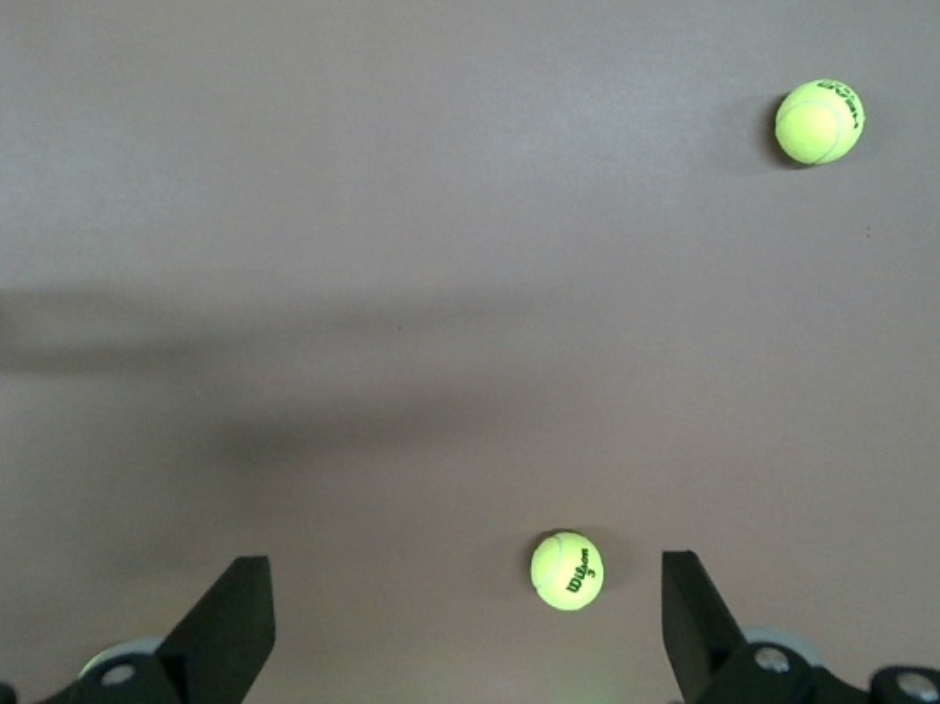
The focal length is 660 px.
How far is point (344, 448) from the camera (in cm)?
63.6
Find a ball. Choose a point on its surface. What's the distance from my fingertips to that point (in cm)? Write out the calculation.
Where the fingertips would meet: pixel (468, 563), depth ≈ 16.4 cm
Ball: pixel (821, 115), depth ≈ 51.7 cm
Forward = object depth − fingertip depth = 51.7 − 16.4 = 35.3 cm
Right of the fingertips ≈ 25.4 cm
Down from the fingertips ≈ -22.3 cm
Total distance = √(forward² + right² + down²) = √(35.3² + 25.4² + (-22.3)²) = 48.9 cm
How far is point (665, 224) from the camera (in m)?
0.592
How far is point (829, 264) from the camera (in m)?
0.596
